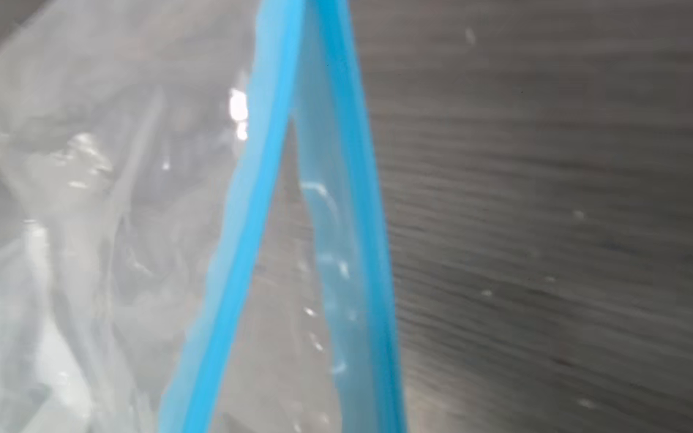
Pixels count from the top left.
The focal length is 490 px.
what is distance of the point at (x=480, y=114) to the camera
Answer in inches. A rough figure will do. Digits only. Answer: 4
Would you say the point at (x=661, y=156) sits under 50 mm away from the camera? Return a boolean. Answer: false
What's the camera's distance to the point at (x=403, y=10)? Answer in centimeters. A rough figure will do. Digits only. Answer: 12
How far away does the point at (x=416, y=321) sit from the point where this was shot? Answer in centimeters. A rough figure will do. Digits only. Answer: 12
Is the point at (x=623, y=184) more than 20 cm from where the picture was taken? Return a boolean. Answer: false
